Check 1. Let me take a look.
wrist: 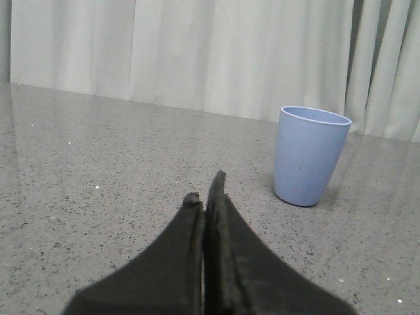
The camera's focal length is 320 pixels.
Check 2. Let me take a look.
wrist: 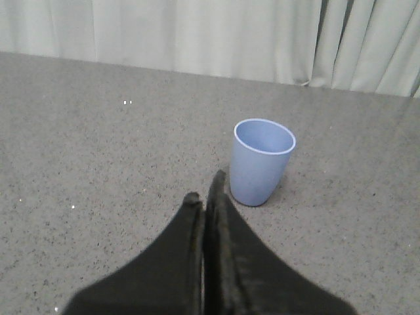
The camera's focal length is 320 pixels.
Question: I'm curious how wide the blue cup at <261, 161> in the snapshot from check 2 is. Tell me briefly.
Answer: Approximately 6.9 cm.

